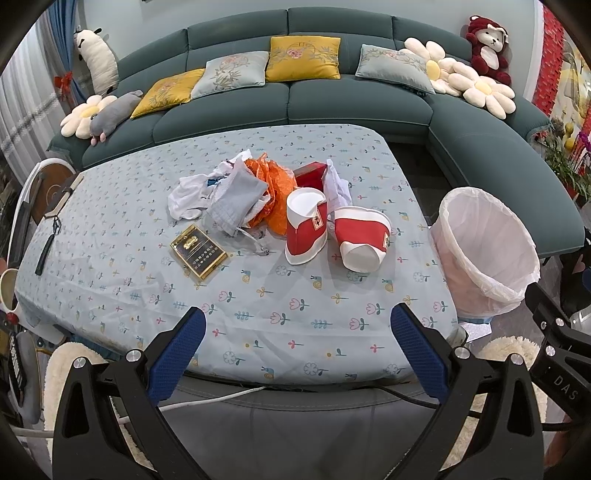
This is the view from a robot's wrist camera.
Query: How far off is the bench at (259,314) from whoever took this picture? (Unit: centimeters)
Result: 27.2
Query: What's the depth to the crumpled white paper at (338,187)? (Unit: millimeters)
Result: 362
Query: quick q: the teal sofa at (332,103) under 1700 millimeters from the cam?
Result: Yes.
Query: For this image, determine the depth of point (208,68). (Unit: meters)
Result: 1.000
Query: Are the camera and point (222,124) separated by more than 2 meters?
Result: No.
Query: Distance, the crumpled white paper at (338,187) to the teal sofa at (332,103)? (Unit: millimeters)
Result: 712
